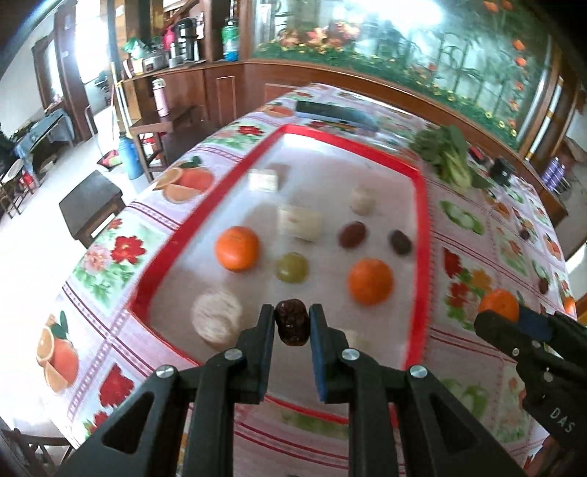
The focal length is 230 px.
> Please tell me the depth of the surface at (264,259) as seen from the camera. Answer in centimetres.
about 18.8 cm
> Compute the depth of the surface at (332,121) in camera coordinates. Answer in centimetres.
about 36.0 cm
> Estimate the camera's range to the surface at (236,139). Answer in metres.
about 0.287 m
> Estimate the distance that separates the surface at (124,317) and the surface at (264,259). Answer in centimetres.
about 13.4 cm
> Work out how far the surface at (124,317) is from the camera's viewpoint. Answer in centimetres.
about 14.5 cm
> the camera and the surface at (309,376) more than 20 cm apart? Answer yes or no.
no
